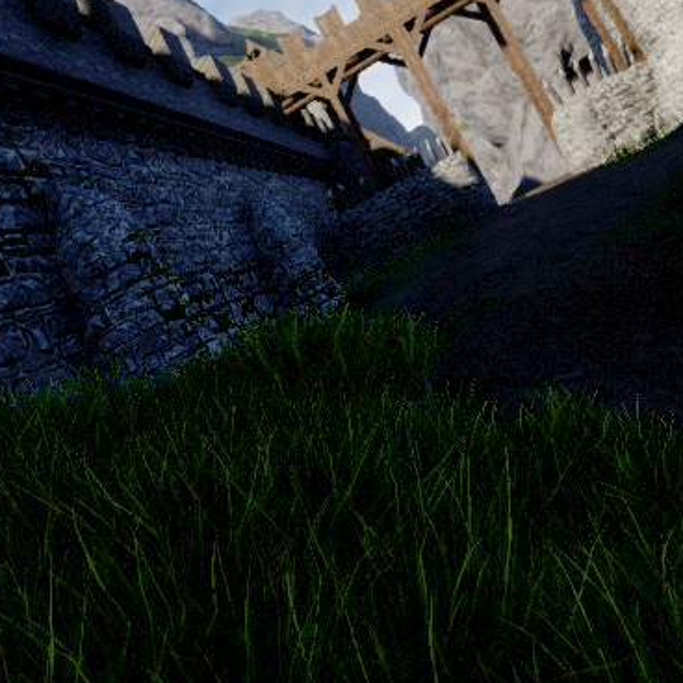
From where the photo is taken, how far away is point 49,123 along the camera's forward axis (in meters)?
11.6

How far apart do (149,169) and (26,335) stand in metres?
7.57

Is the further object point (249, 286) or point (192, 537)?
point (249, 286)

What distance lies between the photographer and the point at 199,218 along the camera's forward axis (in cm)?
1703

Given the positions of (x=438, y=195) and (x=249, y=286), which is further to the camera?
(x=438, y=195)

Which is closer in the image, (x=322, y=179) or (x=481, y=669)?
(x=481, y=669)

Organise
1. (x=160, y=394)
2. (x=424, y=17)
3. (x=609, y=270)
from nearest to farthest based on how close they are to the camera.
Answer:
(x=160, y=394) → (x=609, y=270) → (x=424, y=17)

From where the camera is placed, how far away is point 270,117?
2721cm

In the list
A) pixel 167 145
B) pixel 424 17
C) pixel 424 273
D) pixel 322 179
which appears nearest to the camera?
pixel 167 145

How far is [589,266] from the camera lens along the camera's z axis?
37.8 ft

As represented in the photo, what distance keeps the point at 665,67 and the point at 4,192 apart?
909 inches

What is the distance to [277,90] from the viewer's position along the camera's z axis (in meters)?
28.0

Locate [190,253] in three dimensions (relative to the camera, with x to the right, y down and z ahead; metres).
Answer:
(-4.17, -2.44, 15.64)

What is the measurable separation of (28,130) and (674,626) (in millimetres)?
12844

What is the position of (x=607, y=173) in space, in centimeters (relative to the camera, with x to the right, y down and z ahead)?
(815, -534, 1895)

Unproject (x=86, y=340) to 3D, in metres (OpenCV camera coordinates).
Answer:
(-4.75, -0.04, 10.61)

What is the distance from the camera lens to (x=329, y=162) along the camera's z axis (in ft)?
117

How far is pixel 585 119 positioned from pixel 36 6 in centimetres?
2142

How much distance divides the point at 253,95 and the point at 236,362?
21.2m

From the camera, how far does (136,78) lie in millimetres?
15667

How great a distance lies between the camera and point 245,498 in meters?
3.02

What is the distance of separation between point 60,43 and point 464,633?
14.8m

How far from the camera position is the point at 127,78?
49.7 feet
